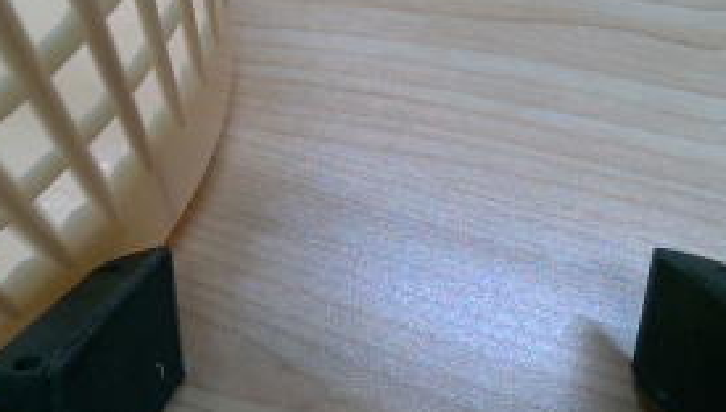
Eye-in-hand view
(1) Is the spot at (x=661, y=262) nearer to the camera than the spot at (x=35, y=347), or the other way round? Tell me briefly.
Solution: The spot at (x=35, y=347) is nearer the lens.
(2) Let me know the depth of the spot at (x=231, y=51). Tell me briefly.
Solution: Close to 129 millimetres.
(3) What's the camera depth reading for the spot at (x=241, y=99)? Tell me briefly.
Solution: Around 133 millimetres.
